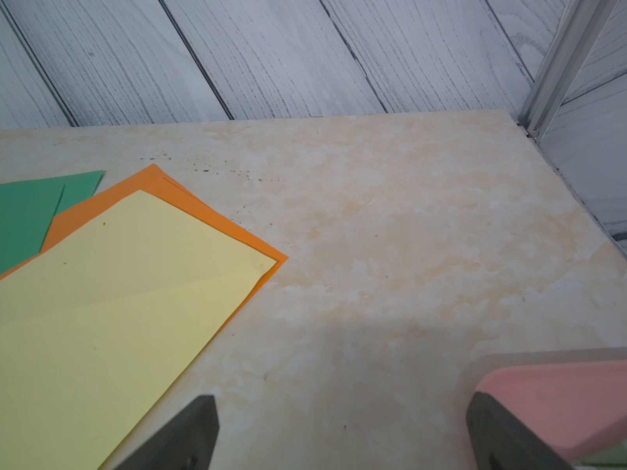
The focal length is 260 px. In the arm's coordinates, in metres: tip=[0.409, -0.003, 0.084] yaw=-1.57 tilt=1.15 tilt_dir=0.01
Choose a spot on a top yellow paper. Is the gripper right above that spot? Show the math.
Top yellow paper: pixel (108, 309)
Spot straight below the gripper: (348, 427)
Gap right in the image ~ -0.177 m
Gap up in the image ~ 0.066 m
Image right, in the arm's axes = (cos(yaw), sin(yaw)) = (cos(-1.57), sin(-1.57)) = (0.001, -1.000)
Image up, in the arm's axes = (-sin(yaw), cos(yaw)) = (1.000, 0.001)
Move = gap right * image right + gap up * image up = -0.177 * (0.001, -1.000) + 0.066 * (1.000, 0.001) = (0.066, 0.177) m
Target = tip + move = (0.409, -0.003) + (0.066, 0.177) = (0.475, 0.174) m
Distance to move = sqrt(0.066**2 + 0.177**2) = 0.189 m
Lined up (within 0.02 m)? 0.189 >= 0.02, so no
